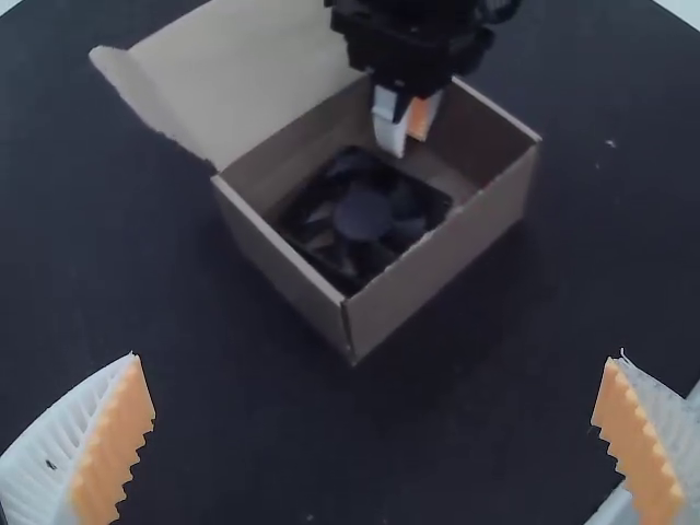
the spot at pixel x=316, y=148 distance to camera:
42.2 cm
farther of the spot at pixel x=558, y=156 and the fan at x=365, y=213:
The spot at pixel x=558, y=156
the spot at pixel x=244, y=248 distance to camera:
43.2 cm
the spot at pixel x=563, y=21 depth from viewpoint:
57.7 cm
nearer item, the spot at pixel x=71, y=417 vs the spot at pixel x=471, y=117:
The spot at pixel x=71, y=417
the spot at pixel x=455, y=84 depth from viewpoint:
39.8 cm
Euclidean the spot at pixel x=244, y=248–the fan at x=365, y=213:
9.4 cm
